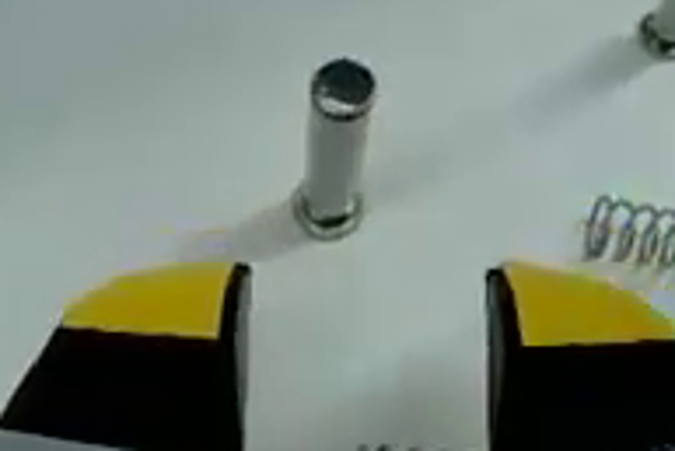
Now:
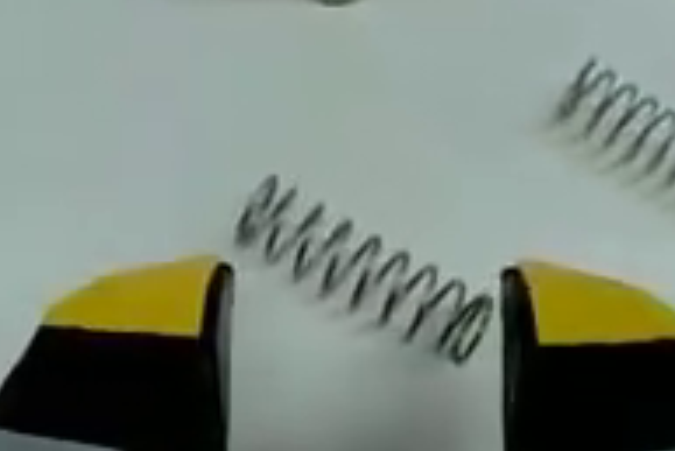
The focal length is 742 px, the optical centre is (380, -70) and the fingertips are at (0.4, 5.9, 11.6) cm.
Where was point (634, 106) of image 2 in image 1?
[652, 221]
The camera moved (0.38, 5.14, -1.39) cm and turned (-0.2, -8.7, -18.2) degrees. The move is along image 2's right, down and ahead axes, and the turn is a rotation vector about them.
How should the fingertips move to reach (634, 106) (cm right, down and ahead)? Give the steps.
In image 1: (652, 221)
Lens distortion: too large to triangulate
Estimated depth: about 17.2 cm
Right of the camera: about 6.3 cm
Down from the camera: about 4.3 cm
From the fingertips = (right, down, depth) - fingertips = (6.3, 4.3, 17.2) - (0.4, 5.9, 11.6) = (5.9, -1.6, 5.6) cm
If I closed now, would that point be between the fingertips? no
